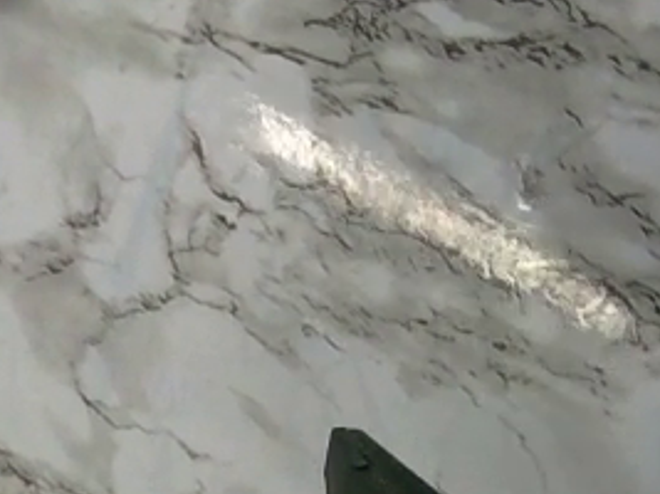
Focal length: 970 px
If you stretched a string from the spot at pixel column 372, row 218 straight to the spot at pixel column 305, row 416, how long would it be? 5.8 cm
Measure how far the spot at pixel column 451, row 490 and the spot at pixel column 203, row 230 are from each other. 9.5 cm
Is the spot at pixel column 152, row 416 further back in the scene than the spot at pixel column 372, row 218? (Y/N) Y
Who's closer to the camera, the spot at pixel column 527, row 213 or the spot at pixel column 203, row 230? the spot at pixel column 527, row 213
